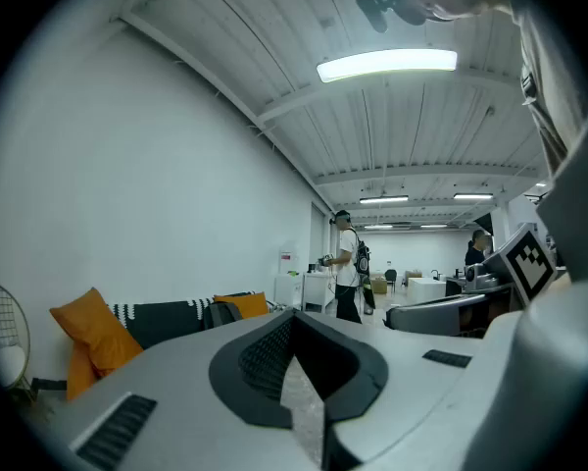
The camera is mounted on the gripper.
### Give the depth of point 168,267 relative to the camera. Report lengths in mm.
Somewhere near 931 mm.

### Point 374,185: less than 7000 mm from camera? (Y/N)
Y

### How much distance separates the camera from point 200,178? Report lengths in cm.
Approximately 118.0 cm.

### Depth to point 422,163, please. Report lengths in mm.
It's 2072 mm away.

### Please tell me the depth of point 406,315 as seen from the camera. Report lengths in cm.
It's 11.9 cm away.

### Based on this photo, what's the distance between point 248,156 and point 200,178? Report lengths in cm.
I get 75.5 cm.

